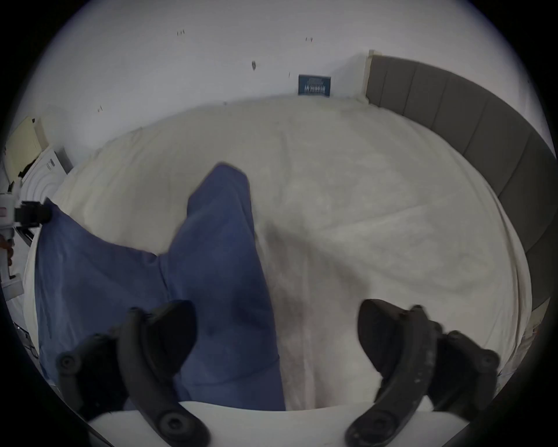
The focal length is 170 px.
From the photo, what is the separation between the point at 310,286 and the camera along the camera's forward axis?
134 mm

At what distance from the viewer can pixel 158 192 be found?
21.3 cm

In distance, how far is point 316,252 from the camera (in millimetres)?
152

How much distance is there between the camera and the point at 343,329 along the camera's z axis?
0.110 meters

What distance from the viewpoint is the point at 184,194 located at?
20.5 centimetres

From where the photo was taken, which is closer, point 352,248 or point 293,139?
point 352,248

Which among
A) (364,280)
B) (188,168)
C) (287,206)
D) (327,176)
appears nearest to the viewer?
(364,280)

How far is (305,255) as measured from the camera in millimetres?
150

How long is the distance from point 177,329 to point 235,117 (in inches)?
19.96

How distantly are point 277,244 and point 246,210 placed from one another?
0.049m

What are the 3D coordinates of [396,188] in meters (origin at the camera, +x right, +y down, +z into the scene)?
(0.174, -0.052, 0.201)

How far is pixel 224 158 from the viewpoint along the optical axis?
256mm

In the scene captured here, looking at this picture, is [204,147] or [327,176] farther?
[204,147]

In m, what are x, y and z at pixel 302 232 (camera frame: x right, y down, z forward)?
(0.023, 0.008, 0.165)

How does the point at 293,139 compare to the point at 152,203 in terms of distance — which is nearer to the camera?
the point at 152,203

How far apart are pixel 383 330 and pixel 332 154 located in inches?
10.13

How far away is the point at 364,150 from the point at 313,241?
0.745 feet

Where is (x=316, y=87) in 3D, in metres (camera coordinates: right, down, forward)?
(0.196, -0.722, 0.664)

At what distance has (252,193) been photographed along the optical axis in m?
0.199

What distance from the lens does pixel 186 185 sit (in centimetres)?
21.7

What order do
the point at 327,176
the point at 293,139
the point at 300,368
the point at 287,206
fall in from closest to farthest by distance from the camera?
the point at 300,368 → the point at 287,206 → the point at 327,176 → the point at 293,139

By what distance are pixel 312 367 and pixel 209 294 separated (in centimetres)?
10.3

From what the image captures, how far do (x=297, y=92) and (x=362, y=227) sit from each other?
0.866 meters
